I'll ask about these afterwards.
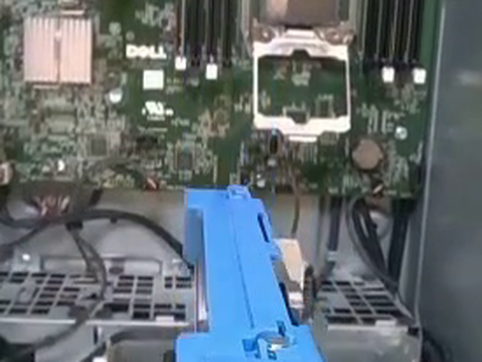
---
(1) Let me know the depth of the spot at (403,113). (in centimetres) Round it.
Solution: I'd estimate 48 cm.
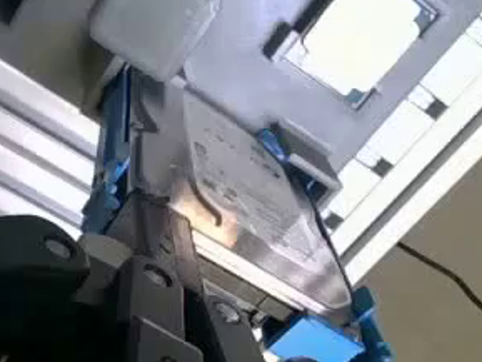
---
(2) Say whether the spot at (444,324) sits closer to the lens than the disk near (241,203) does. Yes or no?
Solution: No.
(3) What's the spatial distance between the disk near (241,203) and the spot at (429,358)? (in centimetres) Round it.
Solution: My estimate is 142 cm.
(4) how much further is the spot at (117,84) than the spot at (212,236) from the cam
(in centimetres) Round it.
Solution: About 8 cm.
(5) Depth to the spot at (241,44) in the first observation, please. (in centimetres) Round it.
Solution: Roughly 45 cm from the viewpoint.
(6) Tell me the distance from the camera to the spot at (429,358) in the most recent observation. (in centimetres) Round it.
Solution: Its depth is about 154 cm.
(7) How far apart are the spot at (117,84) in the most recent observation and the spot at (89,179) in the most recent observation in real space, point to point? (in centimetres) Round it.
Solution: My estimate is 8 cm.
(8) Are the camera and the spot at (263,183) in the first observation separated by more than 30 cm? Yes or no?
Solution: Yes.
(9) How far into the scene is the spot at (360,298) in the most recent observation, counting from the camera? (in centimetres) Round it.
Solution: It's roughly 25 cm from the lens.
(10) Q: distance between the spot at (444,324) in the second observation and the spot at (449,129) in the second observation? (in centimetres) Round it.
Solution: 122 cm or so.
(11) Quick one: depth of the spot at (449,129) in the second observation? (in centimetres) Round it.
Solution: 38 cm or so.
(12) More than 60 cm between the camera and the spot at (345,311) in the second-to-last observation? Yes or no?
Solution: No.
